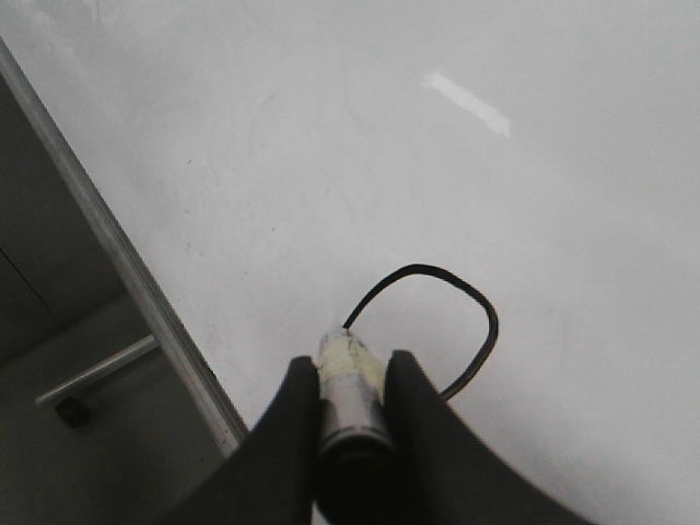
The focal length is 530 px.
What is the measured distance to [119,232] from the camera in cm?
32.1

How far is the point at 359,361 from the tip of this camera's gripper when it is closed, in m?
0.021

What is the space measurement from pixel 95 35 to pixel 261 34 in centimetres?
15.8

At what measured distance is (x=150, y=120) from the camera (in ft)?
0.979

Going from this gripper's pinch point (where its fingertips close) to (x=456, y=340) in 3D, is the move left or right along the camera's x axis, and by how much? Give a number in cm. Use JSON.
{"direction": "right", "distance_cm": 3.4}

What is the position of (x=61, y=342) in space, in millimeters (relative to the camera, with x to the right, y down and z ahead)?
(-666, 209, 1230)

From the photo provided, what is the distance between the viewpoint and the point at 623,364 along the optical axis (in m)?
0.150

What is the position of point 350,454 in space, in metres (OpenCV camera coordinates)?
(-0.001, 0.032, 0.085)

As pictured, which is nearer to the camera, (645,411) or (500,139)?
(645,411)

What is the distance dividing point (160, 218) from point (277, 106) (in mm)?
103

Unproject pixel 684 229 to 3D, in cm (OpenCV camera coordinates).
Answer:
(8.6, -0.6, 14.1)

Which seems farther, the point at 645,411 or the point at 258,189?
the point at 258,189

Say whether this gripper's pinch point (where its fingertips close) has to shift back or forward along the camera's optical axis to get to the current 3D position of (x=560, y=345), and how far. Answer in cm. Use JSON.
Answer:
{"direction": "forward", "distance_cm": 4.4}

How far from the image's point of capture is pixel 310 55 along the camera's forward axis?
22.3 centimetres

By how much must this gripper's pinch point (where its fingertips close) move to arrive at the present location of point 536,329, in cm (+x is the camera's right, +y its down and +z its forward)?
(5.5, -0.8, 4.8)

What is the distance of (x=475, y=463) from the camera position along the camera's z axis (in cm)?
7.3

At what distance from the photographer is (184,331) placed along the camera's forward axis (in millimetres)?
282

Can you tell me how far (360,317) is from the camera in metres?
0.209

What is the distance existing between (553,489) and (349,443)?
0.107 m

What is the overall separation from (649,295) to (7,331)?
4.114 feet

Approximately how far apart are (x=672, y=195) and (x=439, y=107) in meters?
0.078

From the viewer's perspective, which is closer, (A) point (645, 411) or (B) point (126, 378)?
(A) point (645, 411)

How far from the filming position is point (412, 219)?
193 millimetres

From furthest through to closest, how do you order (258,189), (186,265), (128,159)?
(128,159), (186,265), (258,189)

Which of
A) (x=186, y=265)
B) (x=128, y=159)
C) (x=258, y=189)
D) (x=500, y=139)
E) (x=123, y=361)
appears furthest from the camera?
(x=123, y=361)

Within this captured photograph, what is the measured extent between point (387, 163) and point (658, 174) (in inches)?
3.50

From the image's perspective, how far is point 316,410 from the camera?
0.090 m
